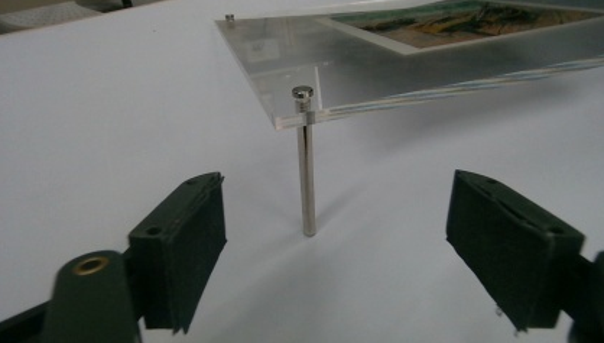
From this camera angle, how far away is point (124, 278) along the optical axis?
0.189 ft

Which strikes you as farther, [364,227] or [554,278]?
[364,227]

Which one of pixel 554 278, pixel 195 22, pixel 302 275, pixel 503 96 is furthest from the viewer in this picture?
pixel 195 22

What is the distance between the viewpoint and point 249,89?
23.2 centimetres

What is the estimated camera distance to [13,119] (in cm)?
20.8

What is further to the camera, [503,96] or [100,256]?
[503,96]

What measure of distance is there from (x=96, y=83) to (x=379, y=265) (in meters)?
0.240

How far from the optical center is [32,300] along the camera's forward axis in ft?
0.423

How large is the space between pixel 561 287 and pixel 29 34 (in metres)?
0.410

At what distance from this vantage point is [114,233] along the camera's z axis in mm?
152

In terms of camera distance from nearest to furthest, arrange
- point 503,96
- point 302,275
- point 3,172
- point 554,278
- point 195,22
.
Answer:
1. point 554,278
2. point 302,275
3. point 3,172
4. point 503,96
5. point 195,22

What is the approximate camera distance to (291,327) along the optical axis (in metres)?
0.124

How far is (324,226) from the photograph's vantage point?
0.510 feet

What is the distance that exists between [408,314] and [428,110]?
5.60 inches

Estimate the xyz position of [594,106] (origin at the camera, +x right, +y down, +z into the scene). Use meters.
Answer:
(0.210, -0.047, 0.222)

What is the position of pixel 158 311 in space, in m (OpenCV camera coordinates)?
(-0.031, 0.030, 0.068)

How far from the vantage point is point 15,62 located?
25.6 centimetres

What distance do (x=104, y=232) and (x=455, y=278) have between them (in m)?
0.166

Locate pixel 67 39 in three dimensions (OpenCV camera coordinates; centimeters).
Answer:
(-21.3, -11.9, 28.3)

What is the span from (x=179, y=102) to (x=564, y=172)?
247mm

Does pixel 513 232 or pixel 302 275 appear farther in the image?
pixel 302 275

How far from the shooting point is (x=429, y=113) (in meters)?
0.215

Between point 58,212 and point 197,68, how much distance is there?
0.143 meters
